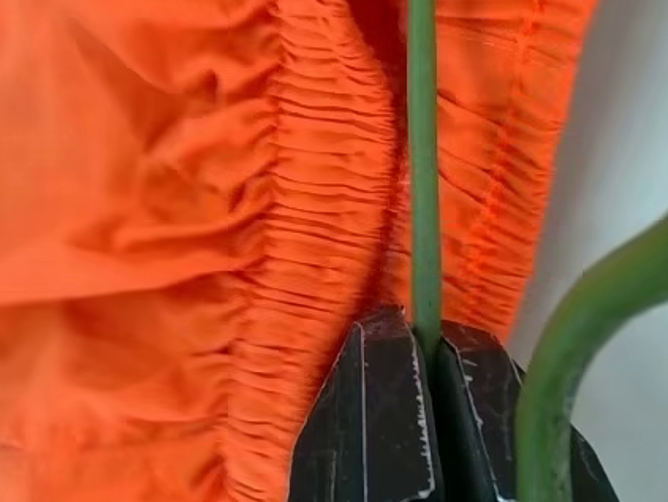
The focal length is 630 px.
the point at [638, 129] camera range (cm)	9.8
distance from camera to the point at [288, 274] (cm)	10.9
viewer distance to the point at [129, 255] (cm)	12.5
